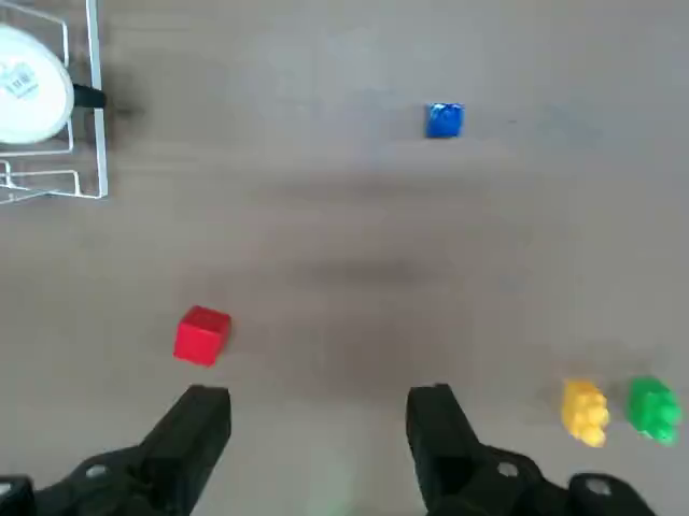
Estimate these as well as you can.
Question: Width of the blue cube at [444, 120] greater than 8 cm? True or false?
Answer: False

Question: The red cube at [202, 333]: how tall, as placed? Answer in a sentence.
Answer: It stands 5.2 cm high.

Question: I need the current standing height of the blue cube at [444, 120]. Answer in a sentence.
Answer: Its top is 4.1 cm up.

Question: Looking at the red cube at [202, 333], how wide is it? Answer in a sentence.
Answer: My estimate is 5.7 cm.

